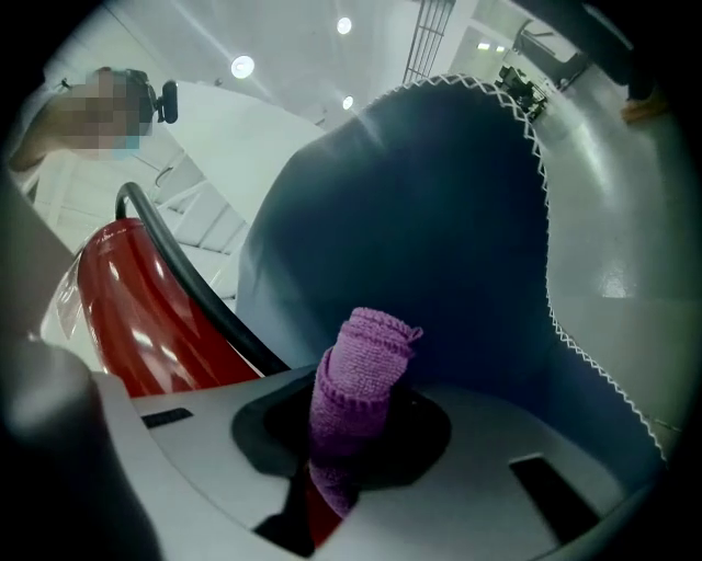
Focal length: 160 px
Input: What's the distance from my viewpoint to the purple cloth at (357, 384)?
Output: 7.2cm.
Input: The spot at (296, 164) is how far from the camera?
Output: Close to 17.8cm.
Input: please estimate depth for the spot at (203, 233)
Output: 73.1cm, roughly.
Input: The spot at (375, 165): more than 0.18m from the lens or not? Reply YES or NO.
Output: NO
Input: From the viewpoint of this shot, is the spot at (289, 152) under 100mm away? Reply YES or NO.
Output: NO
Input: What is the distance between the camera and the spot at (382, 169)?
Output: Looks like 11.0cm.
